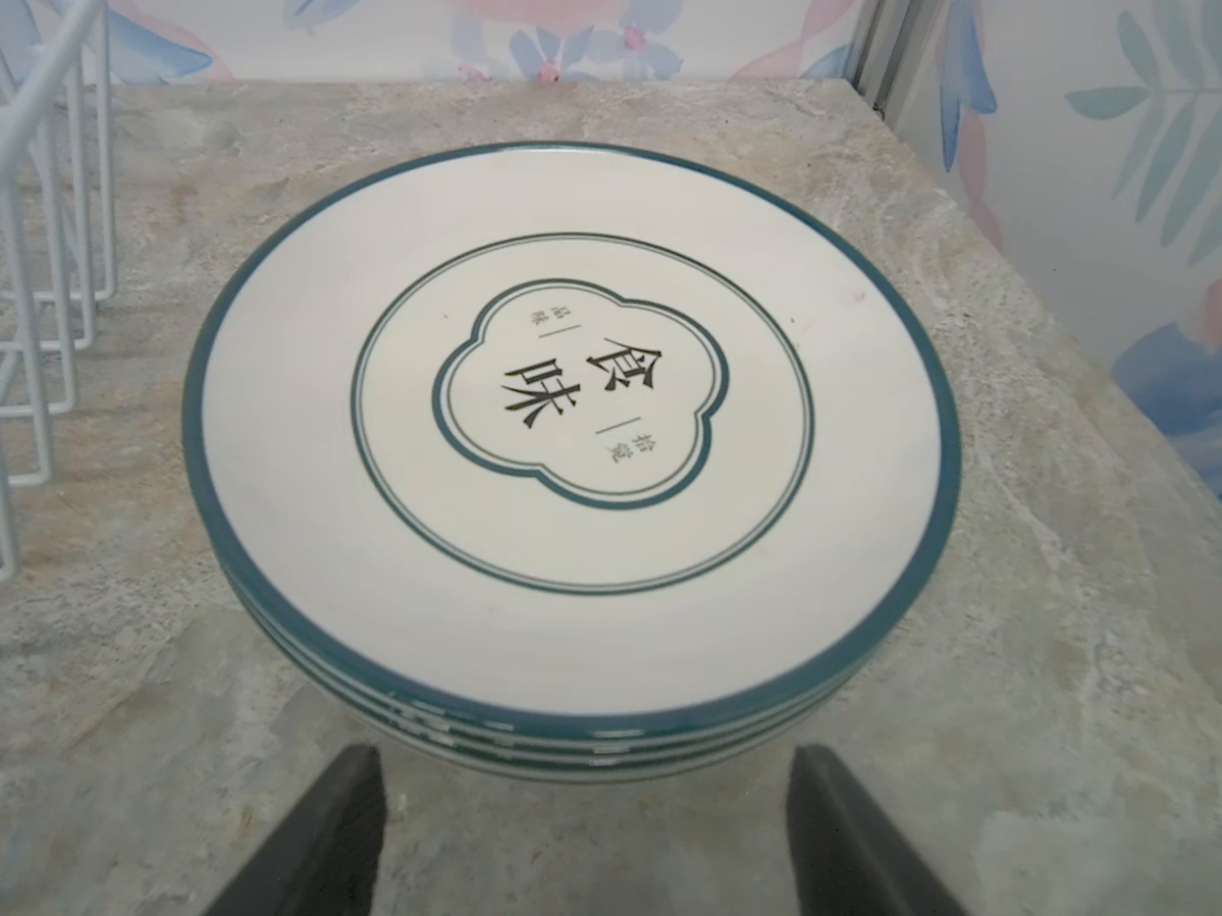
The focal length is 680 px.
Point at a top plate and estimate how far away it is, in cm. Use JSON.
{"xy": [572, 415], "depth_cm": 19.4}
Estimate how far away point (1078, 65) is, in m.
0.332
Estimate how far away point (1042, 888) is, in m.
0.153
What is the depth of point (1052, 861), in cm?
15.6
